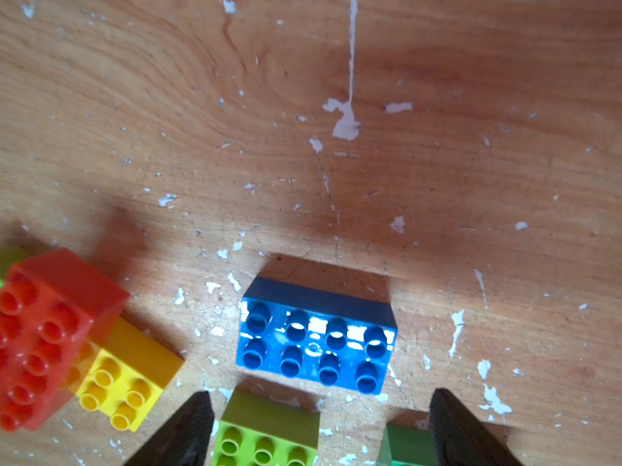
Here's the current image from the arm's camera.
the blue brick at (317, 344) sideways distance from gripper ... 0.3 centimeters left
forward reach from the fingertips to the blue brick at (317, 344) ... 2.5 centimeters
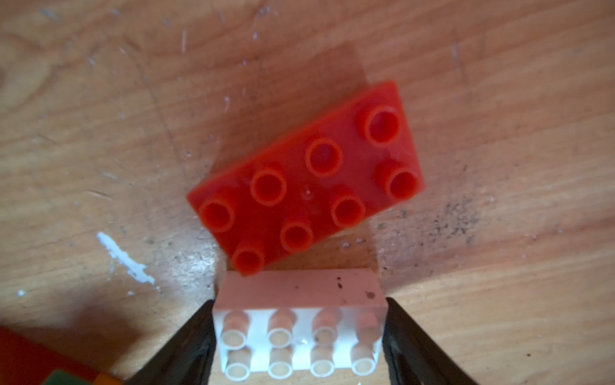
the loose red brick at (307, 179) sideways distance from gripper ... 0.1 centimeters right
